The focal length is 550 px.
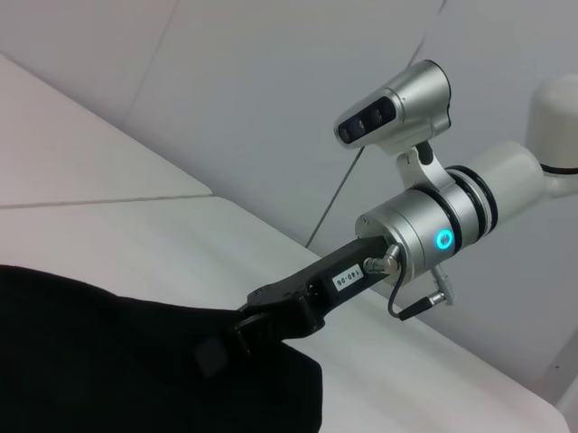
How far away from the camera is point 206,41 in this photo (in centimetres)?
90.7

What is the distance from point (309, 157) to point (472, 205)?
46.8 cm

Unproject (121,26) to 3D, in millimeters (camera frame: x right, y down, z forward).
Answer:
(-276, -332, 949)

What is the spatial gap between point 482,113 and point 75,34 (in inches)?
27.41

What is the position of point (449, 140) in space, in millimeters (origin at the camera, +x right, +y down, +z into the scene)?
(243, -117, 807)

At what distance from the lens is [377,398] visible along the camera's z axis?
0.509 metres

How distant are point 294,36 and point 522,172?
51.7cm

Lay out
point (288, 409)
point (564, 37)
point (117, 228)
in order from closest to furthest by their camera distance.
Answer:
point (288, 409) < point (117, 228) < point (564, 37)

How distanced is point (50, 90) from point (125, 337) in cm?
70.2

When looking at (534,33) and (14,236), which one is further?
(534,33)

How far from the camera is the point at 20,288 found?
377mm

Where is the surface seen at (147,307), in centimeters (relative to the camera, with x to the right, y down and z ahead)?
(-10.7, 6.9, 43.5)

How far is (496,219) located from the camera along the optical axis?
0.436 meters

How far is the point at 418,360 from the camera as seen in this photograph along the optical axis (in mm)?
653

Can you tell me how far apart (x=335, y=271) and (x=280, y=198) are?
0.511 meters

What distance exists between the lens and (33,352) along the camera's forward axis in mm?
328

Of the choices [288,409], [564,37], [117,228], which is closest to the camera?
[288,409]

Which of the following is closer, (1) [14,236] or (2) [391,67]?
(1) [14,236]

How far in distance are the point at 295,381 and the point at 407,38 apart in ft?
1.854

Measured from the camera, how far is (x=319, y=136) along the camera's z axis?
866 mm

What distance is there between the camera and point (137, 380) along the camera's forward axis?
1.150ft

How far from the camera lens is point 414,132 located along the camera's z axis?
427 mm
